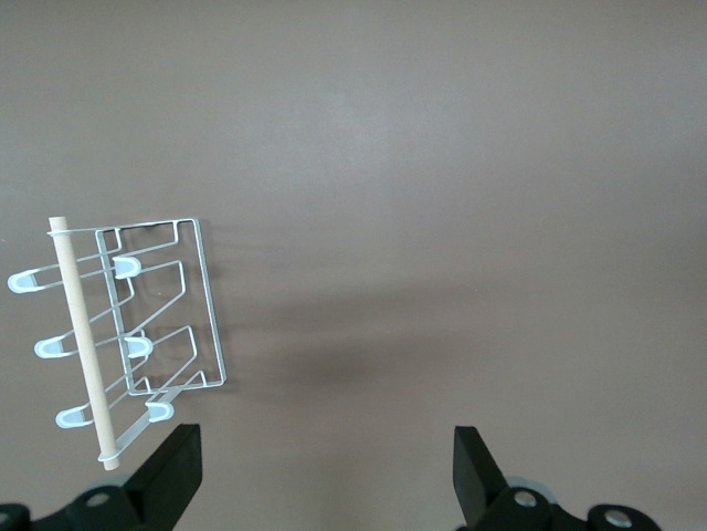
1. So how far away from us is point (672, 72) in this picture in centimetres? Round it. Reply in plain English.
52 cm.
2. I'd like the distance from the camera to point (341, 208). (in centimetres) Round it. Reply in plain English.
About 55 cm.
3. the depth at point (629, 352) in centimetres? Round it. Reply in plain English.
The camera is 58 cm from point (629, 352).
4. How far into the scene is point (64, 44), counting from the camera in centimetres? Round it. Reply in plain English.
Close to 51 cm.
